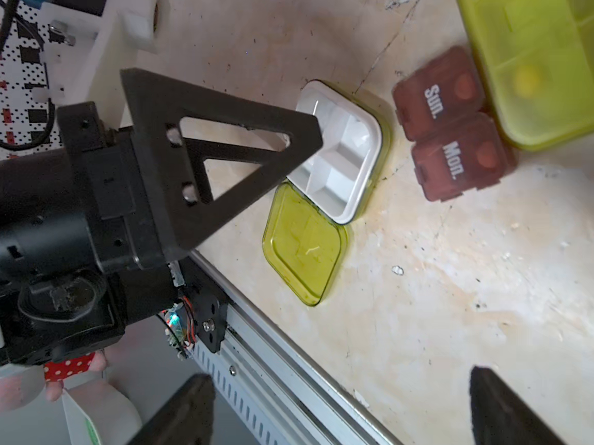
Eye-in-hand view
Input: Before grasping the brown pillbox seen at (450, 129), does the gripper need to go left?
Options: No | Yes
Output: No
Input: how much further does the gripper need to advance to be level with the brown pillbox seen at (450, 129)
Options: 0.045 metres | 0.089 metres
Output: 0.089 metres
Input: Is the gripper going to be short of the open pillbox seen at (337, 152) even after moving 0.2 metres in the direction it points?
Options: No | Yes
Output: No
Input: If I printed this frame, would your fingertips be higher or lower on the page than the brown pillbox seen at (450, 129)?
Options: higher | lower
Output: lower
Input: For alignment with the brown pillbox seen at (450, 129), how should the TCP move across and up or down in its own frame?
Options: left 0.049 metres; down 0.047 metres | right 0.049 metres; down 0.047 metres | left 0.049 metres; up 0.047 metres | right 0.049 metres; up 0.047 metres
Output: right 0.049 metres; up 0.047 metres
